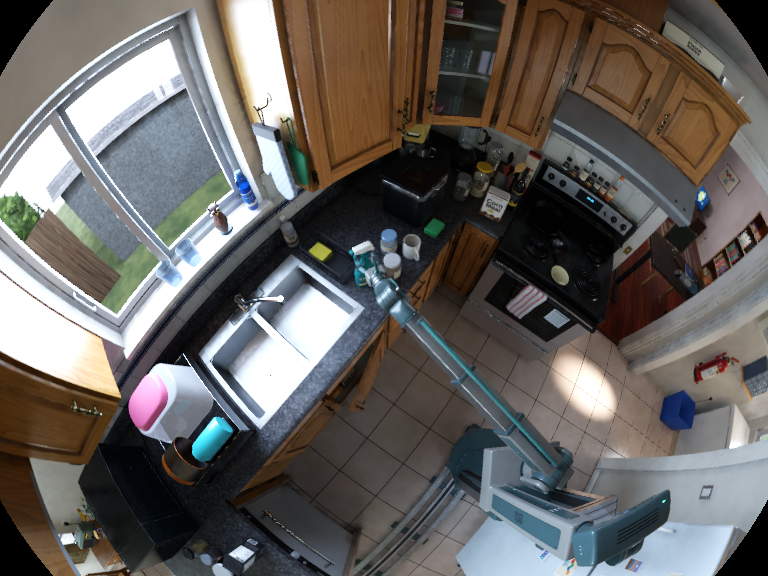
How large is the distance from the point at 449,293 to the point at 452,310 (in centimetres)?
15.7

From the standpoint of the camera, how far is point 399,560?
1152 mm

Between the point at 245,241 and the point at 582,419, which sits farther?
the point at 582,419

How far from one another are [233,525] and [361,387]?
0.917 m

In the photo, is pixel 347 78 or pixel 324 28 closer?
pixel 324 28

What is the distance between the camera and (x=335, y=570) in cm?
74.0

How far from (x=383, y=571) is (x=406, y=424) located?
1.249 meters

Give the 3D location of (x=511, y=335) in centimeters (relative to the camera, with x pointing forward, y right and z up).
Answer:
(179.8, 95.3, -35.5)

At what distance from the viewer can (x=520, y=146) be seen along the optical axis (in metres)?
1.379

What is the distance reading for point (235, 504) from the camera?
783 millimetres

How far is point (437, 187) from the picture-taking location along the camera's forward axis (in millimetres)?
1214

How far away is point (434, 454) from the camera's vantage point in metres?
1.593

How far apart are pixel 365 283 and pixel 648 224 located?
180.1cm

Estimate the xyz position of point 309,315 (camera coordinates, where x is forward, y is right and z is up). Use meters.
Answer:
(1.290, -0.375, -0.138)

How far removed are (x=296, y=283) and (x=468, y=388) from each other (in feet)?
3.173

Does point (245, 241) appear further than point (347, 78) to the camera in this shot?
Yes

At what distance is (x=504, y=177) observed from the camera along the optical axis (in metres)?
1.358

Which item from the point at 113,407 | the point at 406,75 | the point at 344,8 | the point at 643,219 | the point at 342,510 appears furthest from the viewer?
the point at 342,510

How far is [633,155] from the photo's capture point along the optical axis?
64.5 centimetres

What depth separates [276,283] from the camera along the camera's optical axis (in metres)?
1.192

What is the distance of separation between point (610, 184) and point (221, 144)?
2.053 meters

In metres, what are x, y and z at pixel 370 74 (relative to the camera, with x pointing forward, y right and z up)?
(0.640, -0.042, 0.670)

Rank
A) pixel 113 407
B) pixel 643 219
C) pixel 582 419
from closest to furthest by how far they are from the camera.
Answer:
pixel 113 407
pixel 643 219
pixel 582 419
